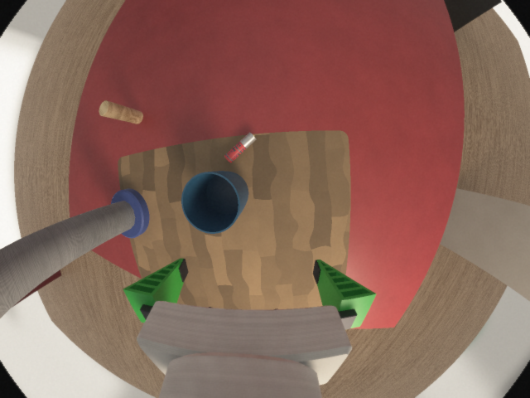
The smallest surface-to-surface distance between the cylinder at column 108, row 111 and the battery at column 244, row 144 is 0.174m.
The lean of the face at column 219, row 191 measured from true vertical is 90°.
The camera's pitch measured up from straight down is 10°.
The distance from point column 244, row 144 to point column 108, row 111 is 0.209m.
